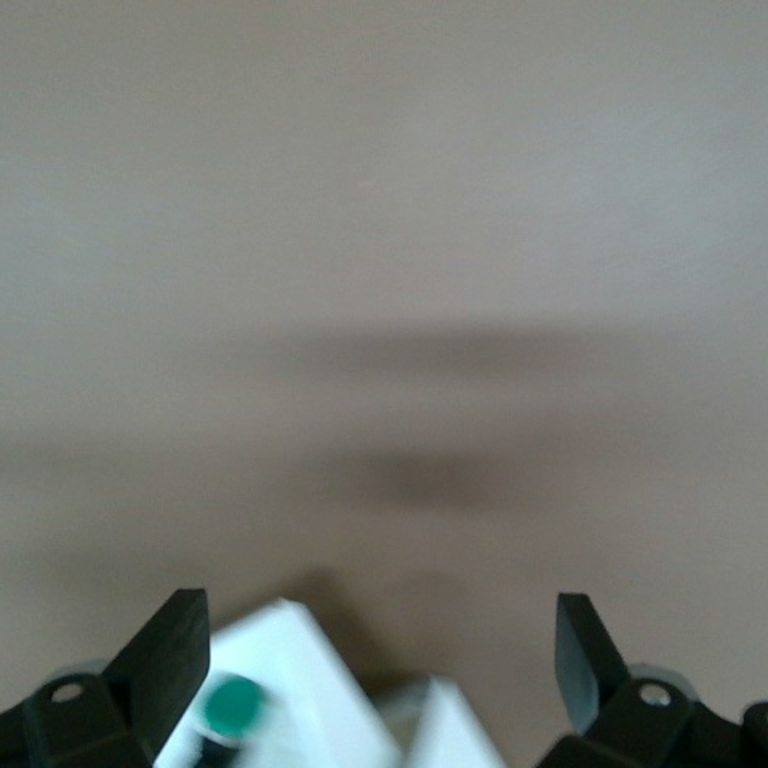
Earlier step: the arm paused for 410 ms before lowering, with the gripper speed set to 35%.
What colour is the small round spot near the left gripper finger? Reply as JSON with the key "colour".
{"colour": "green"}
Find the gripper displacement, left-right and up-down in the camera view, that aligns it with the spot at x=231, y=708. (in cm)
left by 10.3 and down by 15.0
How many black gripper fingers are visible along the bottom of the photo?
There are two black gripper fingers visible.
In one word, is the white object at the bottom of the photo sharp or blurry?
Blurry
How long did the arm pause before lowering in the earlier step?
410 ms
